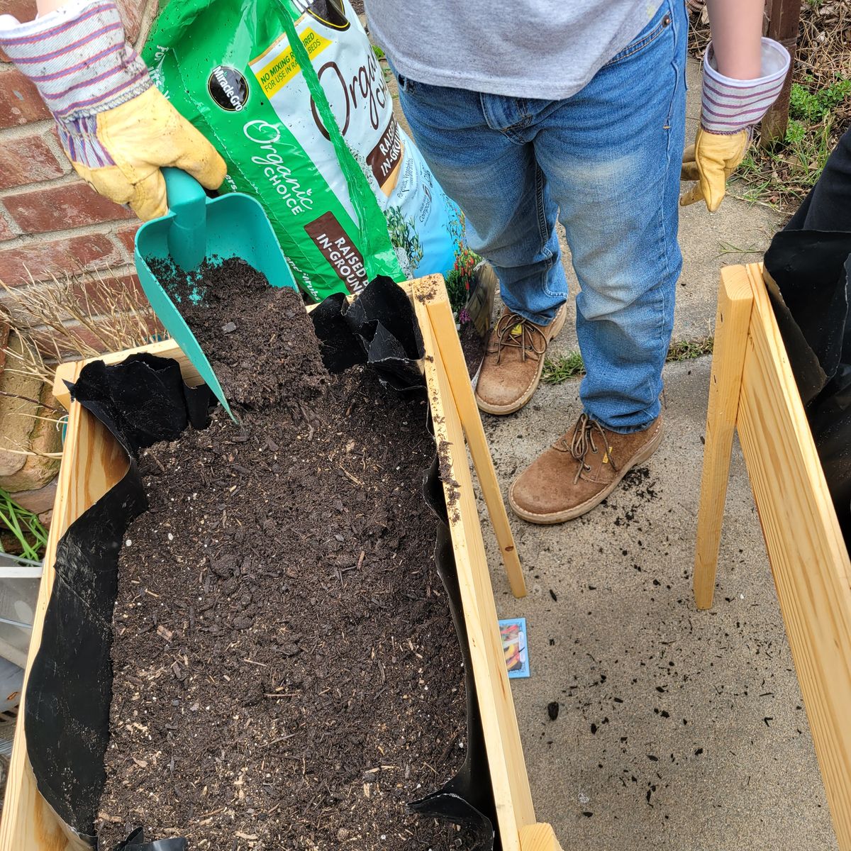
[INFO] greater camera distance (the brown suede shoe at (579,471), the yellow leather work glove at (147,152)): brown suede shoe
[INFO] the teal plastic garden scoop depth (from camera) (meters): 1.11
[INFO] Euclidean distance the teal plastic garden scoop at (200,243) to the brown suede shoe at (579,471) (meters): 0.68
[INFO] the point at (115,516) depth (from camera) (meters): 1.10
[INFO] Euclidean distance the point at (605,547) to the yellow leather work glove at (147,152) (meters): 0.84
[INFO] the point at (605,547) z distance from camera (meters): 1.50
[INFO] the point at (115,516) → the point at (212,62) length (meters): 0.58
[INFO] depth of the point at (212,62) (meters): 1.28
